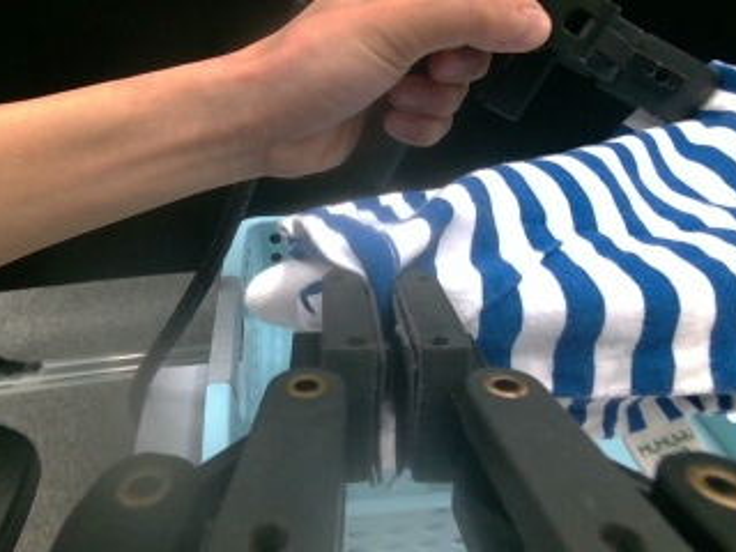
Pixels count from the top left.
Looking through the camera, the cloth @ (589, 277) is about 12 centimeters away.
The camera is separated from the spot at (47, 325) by 134 centimeters.
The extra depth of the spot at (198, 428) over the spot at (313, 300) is 17 centimeters.
